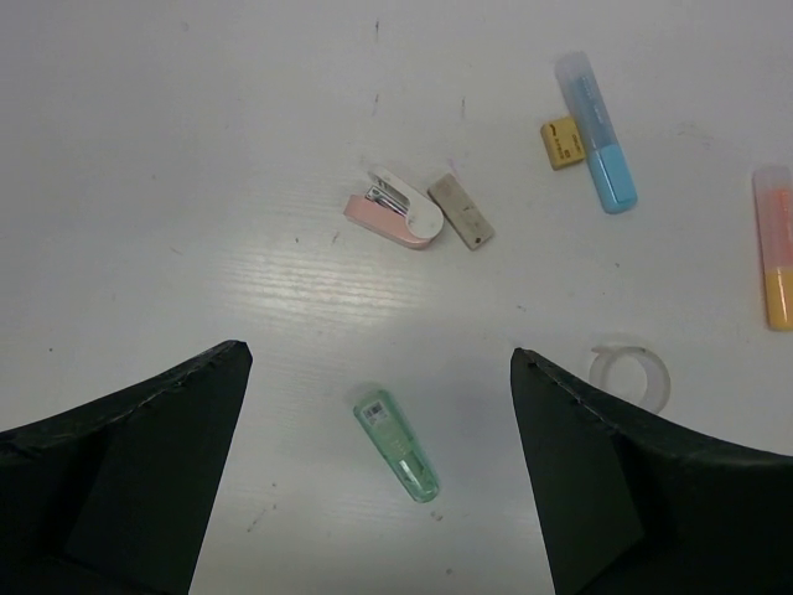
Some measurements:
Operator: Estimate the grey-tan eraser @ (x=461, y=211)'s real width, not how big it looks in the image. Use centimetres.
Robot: Close to 2.2 centimetres.
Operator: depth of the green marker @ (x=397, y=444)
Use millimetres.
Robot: Its depth is about 335 millimetres.
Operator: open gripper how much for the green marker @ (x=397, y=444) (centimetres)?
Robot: Looks like 2.6 centimetres.
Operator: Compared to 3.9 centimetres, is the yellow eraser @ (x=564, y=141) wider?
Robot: No
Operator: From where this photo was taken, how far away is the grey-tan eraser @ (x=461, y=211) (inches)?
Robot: The camera is 13.5 inches from the grey-tan eraser @ (x=461, y=211).
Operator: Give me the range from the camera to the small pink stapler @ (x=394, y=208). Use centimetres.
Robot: Roughly 33.1 centimetres.
